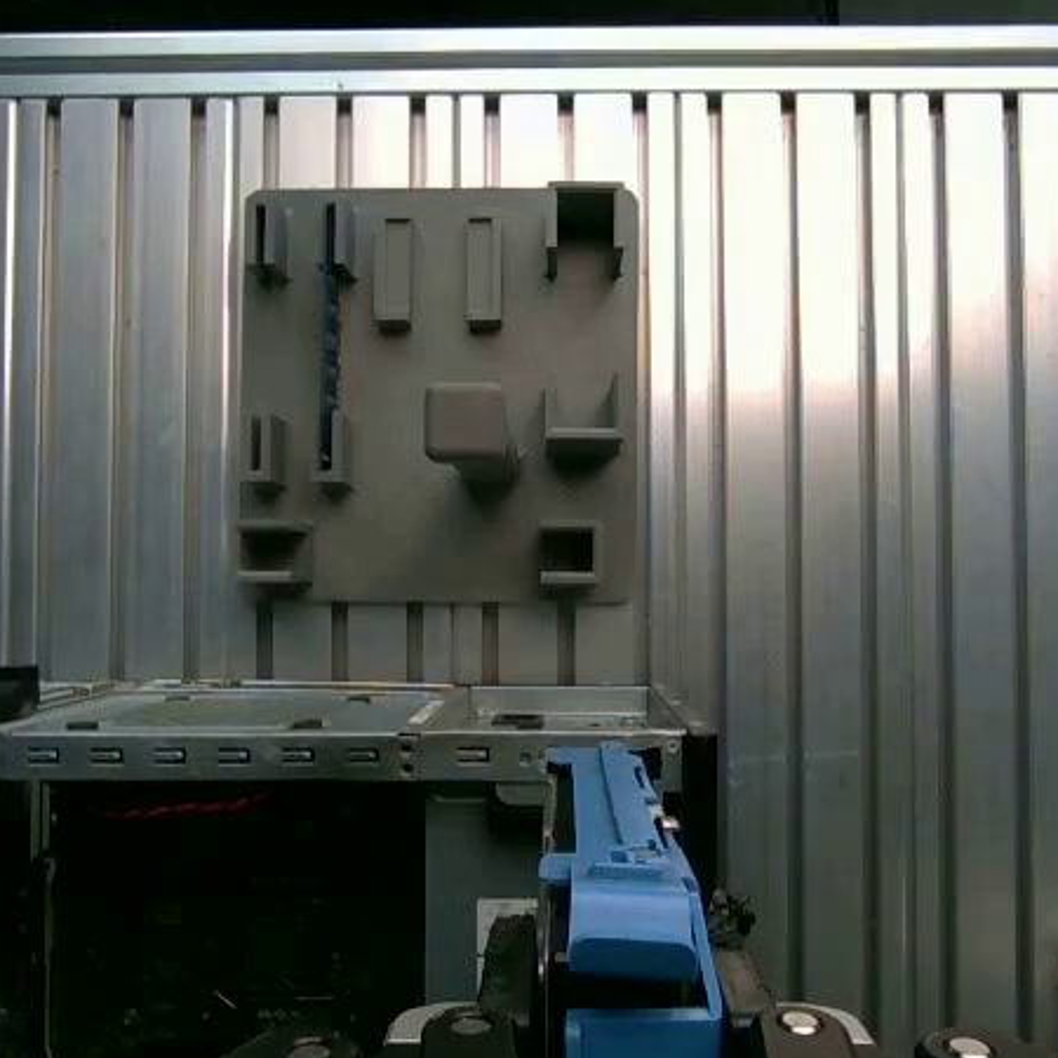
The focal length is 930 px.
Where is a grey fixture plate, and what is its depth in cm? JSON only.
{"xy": [386, 499], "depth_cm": 48.1}
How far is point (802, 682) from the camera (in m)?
0.485
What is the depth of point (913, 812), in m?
0.483
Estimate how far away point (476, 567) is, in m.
0.482
